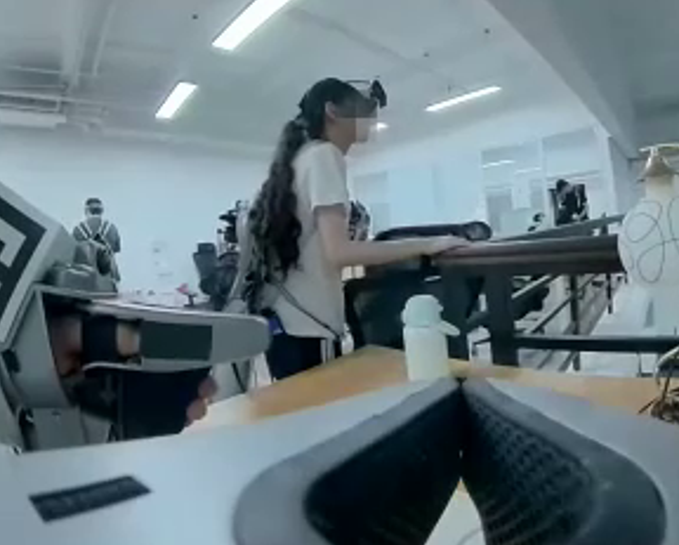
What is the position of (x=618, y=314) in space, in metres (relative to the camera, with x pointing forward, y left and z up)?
(2.307, -2.194, -0.451)

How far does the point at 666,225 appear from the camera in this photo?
0.940 ft

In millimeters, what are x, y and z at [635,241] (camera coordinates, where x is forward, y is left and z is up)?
(324, -346, 23)

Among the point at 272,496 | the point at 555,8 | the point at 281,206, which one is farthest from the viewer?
the point at 555,8

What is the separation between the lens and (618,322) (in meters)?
2.188

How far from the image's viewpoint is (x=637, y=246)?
0.321m

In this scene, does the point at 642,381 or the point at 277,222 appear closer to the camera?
the point at 642,381

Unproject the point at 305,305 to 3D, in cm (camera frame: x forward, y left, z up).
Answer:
(104.8, 9.6, -9.2)

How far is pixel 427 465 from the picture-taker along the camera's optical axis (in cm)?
9.7

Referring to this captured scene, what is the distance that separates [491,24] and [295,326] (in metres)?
3.980

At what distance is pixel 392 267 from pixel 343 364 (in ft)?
1.046

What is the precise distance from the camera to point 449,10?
3.038 meters

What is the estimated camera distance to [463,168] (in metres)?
4.897

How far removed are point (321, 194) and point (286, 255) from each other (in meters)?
0.205

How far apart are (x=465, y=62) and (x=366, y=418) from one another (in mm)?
5015

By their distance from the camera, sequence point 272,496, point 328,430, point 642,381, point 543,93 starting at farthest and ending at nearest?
point 543,93
point 642,381
point 328,430
point 272,496

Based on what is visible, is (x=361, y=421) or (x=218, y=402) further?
(x=218, y=402)

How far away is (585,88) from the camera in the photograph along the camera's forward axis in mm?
2141

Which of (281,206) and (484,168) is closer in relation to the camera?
(281,206)

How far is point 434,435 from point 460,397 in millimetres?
14

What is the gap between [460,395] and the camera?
0.104 m

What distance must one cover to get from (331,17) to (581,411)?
434.8 cm

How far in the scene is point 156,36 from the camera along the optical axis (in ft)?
12.110
